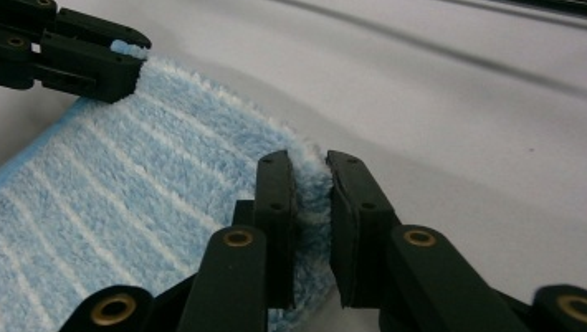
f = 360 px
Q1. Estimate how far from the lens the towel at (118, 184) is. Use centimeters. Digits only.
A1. 12.7

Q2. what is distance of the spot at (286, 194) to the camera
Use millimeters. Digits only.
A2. 75

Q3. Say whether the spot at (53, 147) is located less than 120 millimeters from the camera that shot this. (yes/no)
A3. No

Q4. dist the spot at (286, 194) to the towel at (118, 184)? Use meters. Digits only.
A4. 0.081

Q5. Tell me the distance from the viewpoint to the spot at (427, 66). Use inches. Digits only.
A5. 4.9

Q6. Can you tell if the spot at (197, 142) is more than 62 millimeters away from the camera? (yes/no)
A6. Yes

